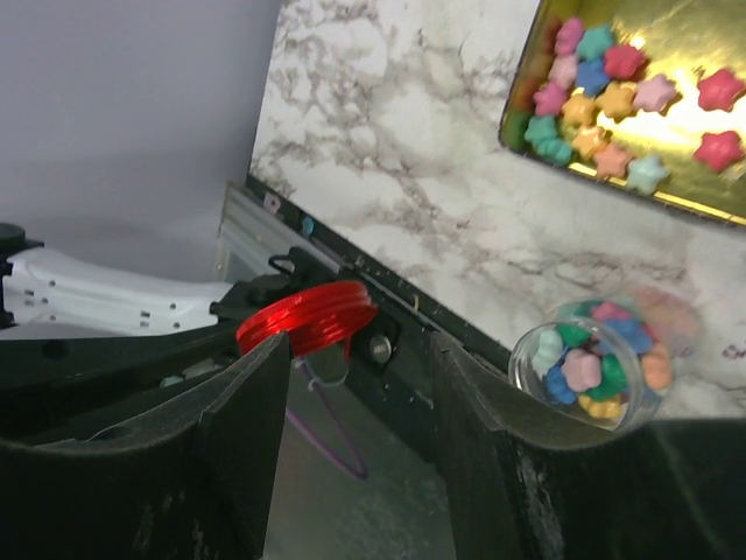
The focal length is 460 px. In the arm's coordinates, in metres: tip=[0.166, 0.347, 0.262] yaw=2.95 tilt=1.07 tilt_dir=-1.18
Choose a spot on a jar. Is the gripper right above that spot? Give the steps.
Jar: at (604, 362)
Spot straight below the gripper: (563, 306)
Gap right in the picture ~ 0.022 m
Gap up in the picture ~ -0.028 m
Picture right, in the arm's axes = (cos(yaw), sin(yaw)) = (cos(2.95), sin(2.95)) = (-0.982, 0.190)
Picture up, in the arm's axes = (-sin(yaw), cos(yaw)) = (-0.190, -0.982)
Move = gap right * picture right + gap up * picture up = 0.022 * (-0.982, 0.190) + (-0.028) * (-0.190, -0.982) = (-0.016, 0.032) m
Target = tip + move = (0.166, 0.347) + (-0.016, 0.032) = (0.150, 0.379) m
Distance to move = sqrt((-0.016)**2 + 0.032**2) = 0.036 m
Lined up (within 0.02 m)? 0.036 >= 0.02, so no
